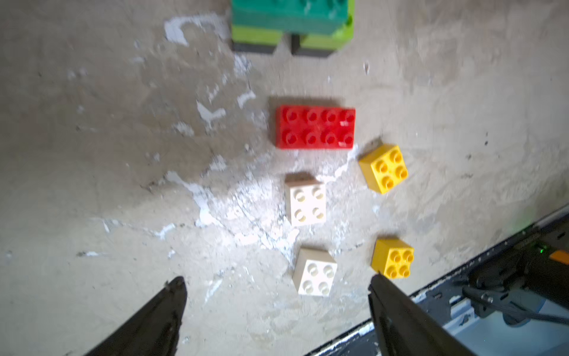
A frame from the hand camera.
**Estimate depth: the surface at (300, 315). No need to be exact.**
From the look of it, the surface at (300, 315) is 211 millimetres from the camera.

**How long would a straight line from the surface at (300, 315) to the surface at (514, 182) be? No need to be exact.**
distance from the surface at (300, 315) to the surface at (514, 182) is roughly 310 millimetres

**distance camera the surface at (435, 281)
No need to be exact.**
The surface at (435, 281) has a depth from the camera of 254 millimetres.

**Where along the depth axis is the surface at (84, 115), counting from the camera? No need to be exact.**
The range from the camera to the surface at (84, 115) is 138 millimetres.

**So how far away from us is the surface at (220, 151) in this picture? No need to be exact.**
In camera coordinates, the surface at (220, 151) has a depth of 163 millimetres.

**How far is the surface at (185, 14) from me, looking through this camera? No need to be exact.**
The depth at the surface at (185, 14) is 141 millimetres.

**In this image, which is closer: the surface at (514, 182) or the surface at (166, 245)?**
Measured from the camera, the closer of the surface at (514, 182) and the surface at (166, 245) is the surface at (166, 245).

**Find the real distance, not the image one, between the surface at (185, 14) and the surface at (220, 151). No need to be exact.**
Measured in 3D, the distance from the surface at (185, 14) to the surface at (220, 151) is 93 millimetres.

